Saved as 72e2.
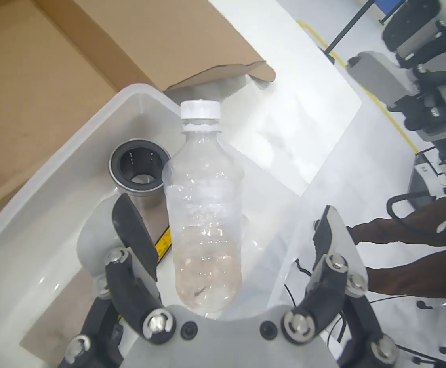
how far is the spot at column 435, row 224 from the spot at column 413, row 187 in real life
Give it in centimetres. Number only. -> 138.6
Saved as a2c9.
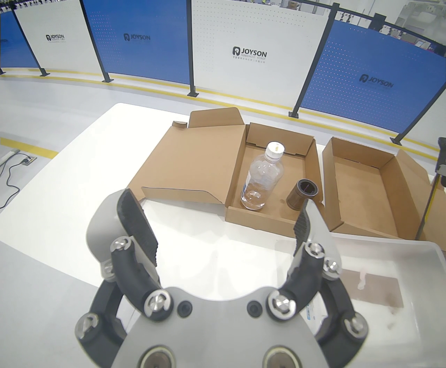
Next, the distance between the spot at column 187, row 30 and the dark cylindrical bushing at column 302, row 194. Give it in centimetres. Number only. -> 242.7
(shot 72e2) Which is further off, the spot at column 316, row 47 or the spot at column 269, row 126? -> spot at column 316, row 47
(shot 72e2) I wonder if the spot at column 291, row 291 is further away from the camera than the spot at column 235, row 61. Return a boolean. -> true
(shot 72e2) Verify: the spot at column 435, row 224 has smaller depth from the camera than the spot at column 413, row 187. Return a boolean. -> true
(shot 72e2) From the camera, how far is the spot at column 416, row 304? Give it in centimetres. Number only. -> 127.3
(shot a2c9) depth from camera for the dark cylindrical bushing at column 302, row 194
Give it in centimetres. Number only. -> 37.9
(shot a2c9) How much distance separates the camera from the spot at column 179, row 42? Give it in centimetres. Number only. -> 193.9
